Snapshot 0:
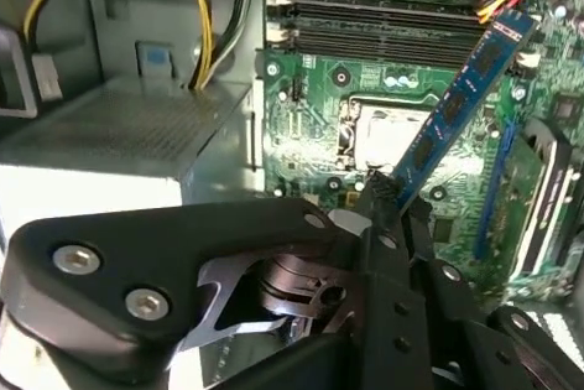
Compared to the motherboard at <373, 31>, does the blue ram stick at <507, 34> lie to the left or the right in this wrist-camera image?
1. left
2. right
2. right
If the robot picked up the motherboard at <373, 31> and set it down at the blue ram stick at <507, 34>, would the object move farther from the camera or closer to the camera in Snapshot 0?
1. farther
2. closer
2. closer
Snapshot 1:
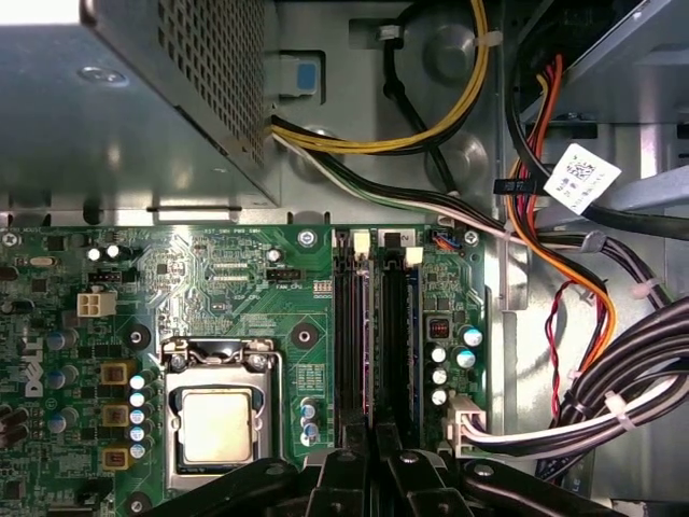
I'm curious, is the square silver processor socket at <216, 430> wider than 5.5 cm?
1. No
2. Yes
1. No
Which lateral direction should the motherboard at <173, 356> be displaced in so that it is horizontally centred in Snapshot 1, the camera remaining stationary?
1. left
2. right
2. right
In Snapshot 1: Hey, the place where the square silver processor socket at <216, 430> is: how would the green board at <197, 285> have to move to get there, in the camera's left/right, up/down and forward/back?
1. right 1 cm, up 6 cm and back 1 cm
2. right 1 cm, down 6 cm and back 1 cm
2. right 1 cm, down 6 cm and back 1 cm
